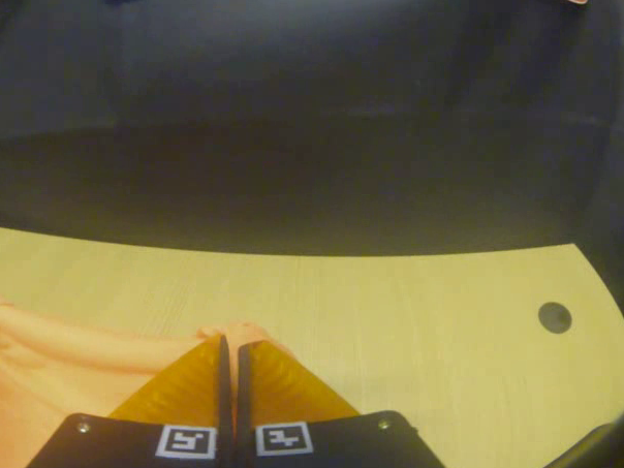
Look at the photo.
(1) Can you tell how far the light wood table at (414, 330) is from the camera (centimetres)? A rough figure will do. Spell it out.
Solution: thirty-one centimetres
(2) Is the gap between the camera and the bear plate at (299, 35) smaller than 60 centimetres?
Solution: bear plate not found
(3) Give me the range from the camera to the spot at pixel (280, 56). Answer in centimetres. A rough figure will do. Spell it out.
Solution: twenty-seven centimetres
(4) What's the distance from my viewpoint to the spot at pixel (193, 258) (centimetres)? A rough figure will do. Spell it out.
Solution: thirty-eight centimetres
